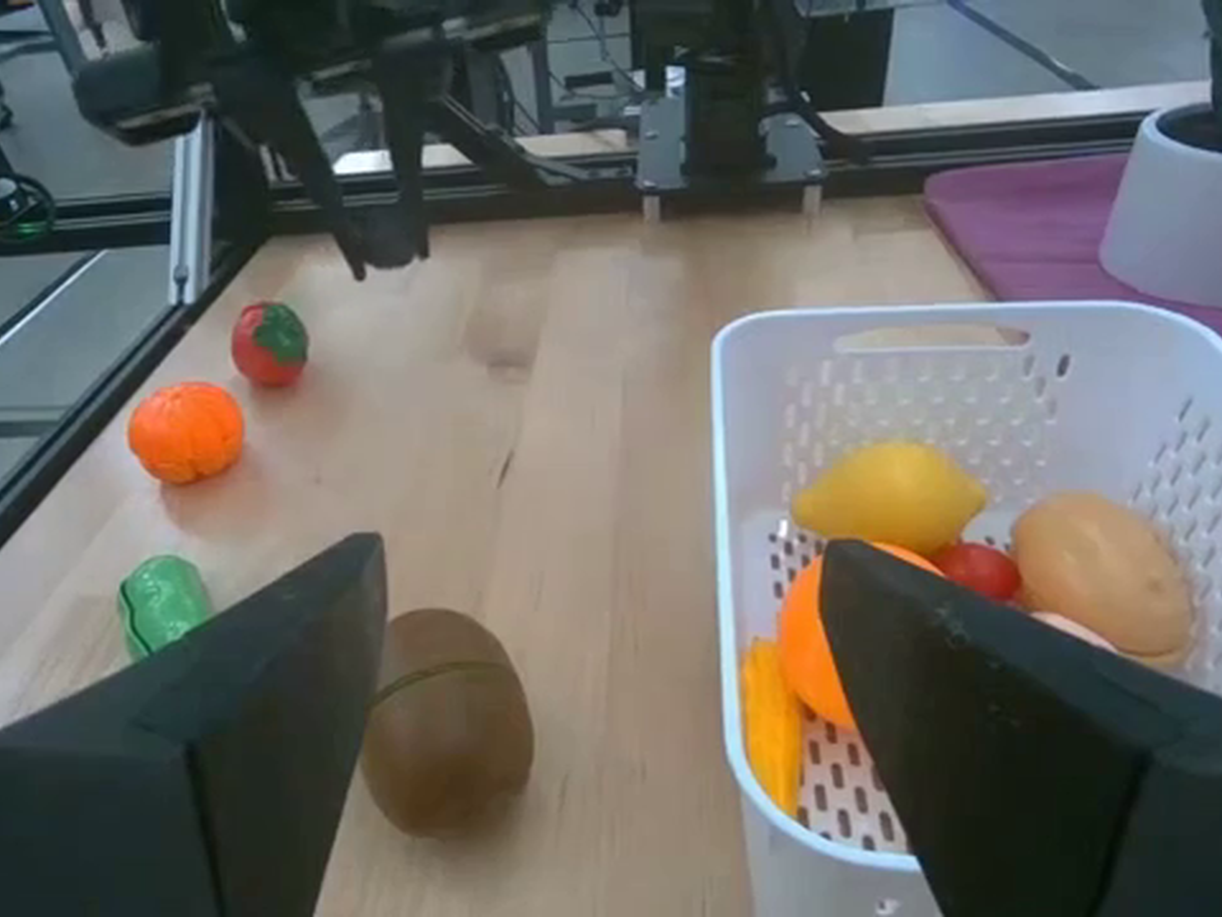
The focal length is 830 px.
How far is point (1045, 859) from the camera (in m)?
0.067
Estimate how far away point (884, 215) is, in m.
0.534
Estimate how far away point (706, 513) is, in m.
0.339
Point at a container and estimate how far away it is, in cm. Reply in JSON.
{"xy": [1078, 396], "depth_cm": 28.3}
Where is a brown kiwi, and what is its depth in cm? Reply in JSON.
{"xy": [451, 722], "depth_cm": 22.7}
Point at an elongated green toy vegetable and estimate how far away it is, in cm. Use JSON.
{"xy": [161, 589], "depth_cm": 30.0}
